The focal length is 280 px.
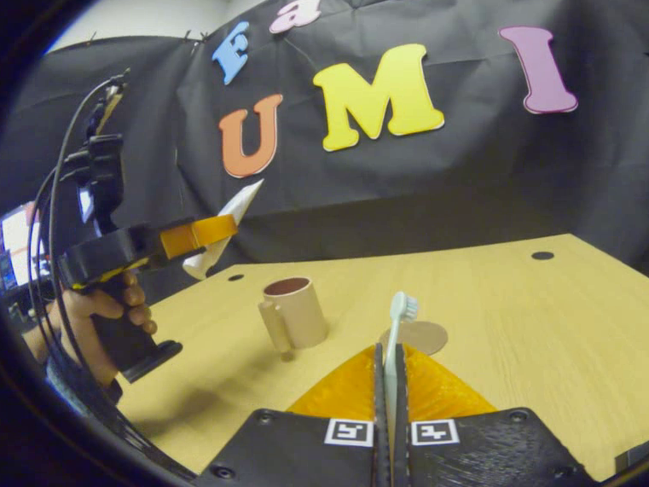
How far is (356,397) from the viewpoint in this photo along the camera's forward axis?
0.093 meters

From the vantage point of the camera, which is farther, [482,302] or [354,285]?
[354,285]

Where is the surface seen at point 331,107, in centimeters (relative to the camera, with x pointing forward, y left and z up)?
(74.9, 0.2, 47.1)

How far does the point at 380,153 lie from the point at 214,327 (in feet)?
2.126

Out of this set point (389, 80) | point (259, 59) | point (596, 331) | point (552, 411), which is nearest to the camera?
point (552, 411)

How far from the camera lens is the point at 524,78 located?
412mm

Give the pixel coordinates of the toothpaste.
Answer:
[241, 202]

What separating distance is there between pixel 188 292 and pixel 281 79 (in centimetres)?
89.6

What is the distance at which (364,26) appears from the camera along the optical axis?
24.68 inches

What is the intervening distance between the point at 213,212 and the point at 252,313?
649mm

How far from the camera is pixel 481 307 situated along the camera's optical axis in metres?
0.371

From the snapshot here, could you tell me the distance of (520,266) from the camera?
46.2cm

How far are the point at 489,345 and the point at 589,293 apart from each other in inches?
8.48

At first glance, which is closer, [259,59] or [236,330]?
[236,330]

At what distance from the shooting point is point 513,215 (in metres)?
0.586

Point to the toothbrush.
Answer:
(394, 340)

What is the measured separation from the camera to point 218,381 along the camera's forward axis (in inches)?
12.80

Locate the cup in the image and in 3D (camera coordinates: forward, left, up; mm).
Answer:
[293,311], at (370, 46, -106)

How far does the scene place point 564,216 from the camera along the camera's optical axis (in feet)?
1.675

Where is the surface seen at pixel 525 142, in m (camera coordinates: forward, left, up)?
(0.488, -0.475, 0.281)
